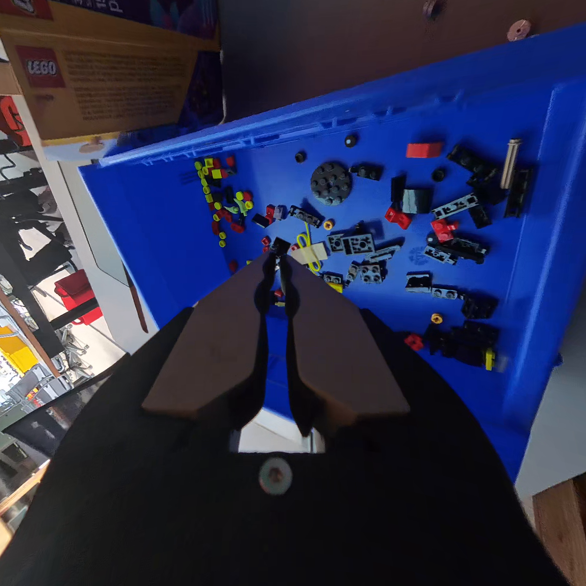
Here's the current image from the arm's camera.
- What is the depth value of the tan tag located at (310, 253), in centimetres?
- 25.4 cm
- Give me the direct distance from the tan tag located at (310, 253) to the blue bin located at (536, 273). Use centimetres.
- 15.4 cm
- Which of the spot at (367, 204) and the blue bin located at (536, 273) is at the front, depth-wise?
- the blue bin located at (536, 273)
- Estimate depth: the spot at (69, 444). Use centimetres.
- 5.7 cm
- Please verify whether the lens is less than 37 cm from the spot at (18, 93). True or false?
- true
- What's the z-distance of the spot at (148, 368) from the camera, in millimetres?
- 73 mm
